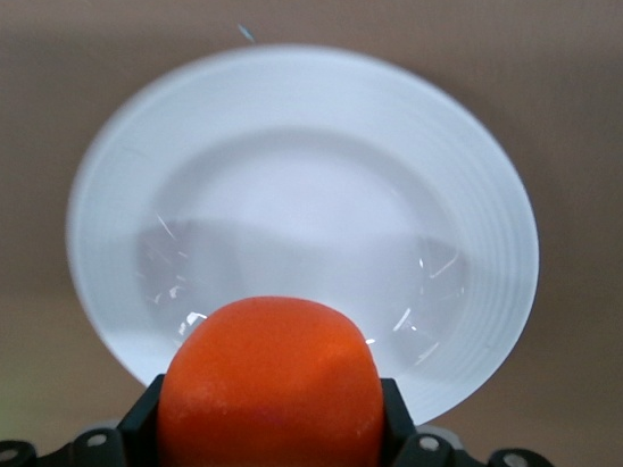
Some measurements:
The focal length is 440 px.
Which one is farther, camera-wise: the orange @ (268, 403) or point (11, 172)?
That's point (11, 172).

